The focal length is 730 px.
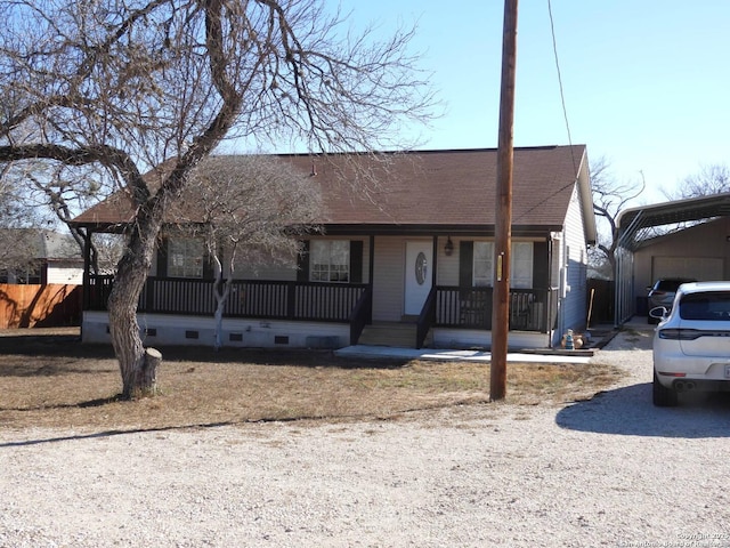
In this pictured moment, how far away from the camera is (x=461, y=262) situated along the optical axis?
17719mm

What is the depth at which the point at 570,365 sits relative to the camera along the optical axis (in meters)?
13.9

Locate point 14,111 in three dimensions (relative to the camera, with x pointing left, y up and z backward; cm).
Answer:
(446, 207, -931)

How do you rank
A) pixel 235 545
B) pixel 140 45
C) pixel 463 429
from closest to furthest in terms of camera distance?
pixel 235 545
pixel 463 429
pixel 140 45

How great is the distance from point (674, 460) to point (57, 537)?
16.3 feet

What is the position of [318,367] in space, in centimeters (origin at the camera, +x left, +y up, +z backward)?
(91, -183, -1440)

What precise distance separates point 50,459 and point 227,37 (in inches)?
233

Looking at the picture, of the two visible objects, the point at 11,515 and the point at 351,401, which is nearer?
the point at 11,515

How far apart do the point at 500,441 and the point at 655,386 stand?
279 centimetres

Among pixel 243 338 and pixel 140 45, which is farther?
pixel 243 338

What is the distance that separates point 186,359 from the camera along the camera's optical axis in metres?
15.9

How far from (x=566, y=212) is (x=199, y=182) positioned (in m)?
8.06

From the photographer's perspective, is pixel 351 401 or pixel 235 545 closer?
pixel 235 545

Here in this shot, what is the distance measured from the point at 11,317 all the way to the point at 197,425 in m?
21.3

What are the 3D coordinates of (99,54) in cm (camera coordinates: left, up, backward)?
(334, 277, -923)

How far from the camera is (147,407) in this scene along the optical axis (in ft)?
32.4

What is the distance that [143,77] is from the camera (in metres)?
9.38

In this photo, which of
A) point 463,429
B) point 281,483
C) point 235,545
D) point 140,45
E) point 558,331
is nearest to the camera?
point 235,545

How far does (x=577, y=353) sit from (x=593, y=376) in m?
2.56

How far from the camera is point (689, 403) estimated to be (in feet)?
30.8

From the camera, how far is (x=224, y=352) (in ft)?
55.7

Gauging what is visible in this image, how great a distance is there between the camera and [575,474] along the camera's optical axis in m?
5.98

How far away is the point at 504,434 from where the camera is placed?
7816 millimetres
